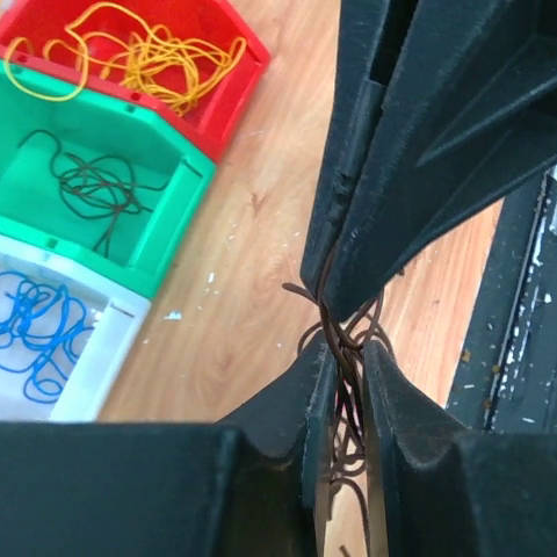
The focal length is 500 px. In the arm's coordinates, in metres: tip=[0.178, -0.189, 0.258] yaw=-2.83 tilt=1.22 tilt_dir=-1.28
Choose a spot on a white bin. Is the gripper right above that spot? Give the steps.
White bin: pixel (15, 322)
Where the gripper would land: (348, 345)
Offset right in the image: about -0.243 m
Offset up in the image: about 0.061 m
Image right, in the arm's axes = (cos(yaw), sin(yaw)) = (cos(-2.83), sin(-2.83)) = (-0.952, -0.307)
Image up, in the arm's axes = (-sin(yaw), cos(yaw)) = (0.307, -0.952)
Move = offset right * image right + offset up * image up = -0.243 * (-0.952, -0.307) + 0.061 * (0.307, -0.952) = (0.250, 0.017) m
Target = tip + move = (0.178, -0.189) + (0.250, 0.017) = (0.428, -0.172) m
Length of the move = sqrt(0.250^2 + 0.017^2) = 0.251 m
Lined up (within 0.02 m)? 0.251 >= 0.02, so no
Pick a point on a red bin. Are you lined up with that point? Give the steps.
Red bin: pixel (210, 127)
Where the gripper would land: (348, 345)
Offset right in the image: about -0.108 m
Offset up in the image: about 0.220 m
Image right, in the arm's axes = (cos(yaw), sin(yaw)) = (cos(-2.83), sin(-2.83)) = (-0.952, -0.307)
Image up, in the arm's axes = (-sin(yaw), cos(yaw)) = (0.307, -0.952)
Move = offset right * image right + offset up * image up = -0.108 * (-0.952, -0.307) + 0.220 * (0.307, -0.952) = (0.170, -0.176) m
Target = tip + move = (0.178, -0.189) + (0.170, -0.176) = (0.348, -0.365) m
Length of the move = sqrt(0.170^2 + (-0.176)^2) = 0.245 m
Lined up (within 0.02 m)? 0.245 >= 0.02, so no
